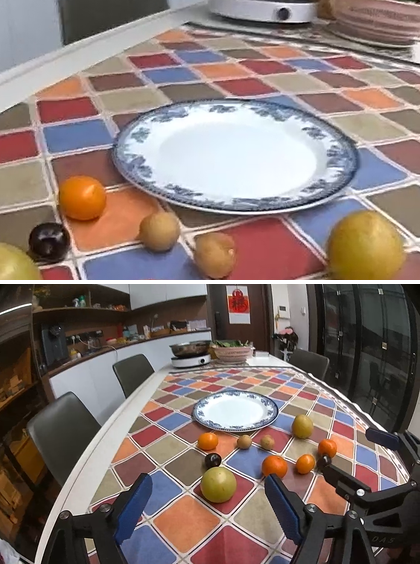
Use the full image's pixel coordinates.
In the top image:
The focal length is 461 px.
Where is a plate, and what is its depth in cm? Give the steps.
Location: (235, 165)
Edge pixels: (111, 157), (360, 157)
Size in pixels = 360 - 111 = 249 px
Actual size ≈ 21.7 cm
Depth = focal length * actual size / size in pixels = 461 * 21.7 / 249 = 40.2 cm
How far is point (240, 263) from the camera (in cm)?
29.5
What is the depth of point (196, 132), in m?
0.448
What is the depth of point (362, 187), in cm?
39.3
